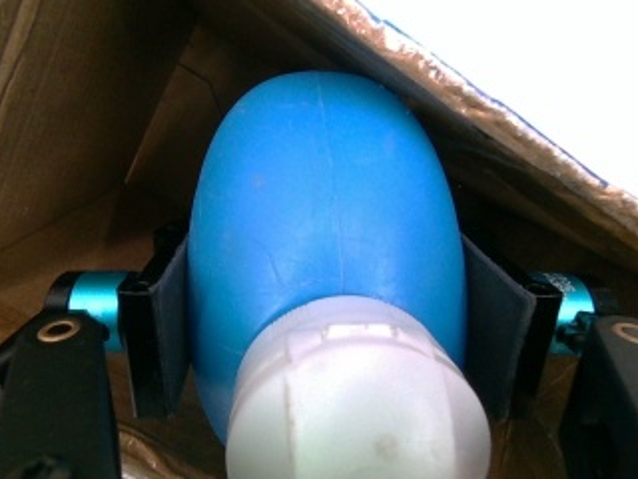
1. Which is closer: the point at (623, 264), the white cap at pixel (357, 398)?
The white cap at pixel (357, 398)
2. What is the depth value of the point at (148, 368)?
76 mm
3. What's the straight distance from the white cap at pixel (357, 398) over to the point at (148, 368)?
41 mm
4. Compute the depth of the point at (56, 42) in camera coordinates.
91 mm
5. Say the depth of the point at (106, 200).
191 mm
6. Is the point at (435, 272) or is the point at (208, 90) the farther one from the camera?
The point at (208, 90)
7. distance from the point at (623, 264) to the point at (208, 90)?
188 mm
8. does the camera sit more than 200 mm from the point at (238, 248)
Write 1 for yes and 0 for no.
0
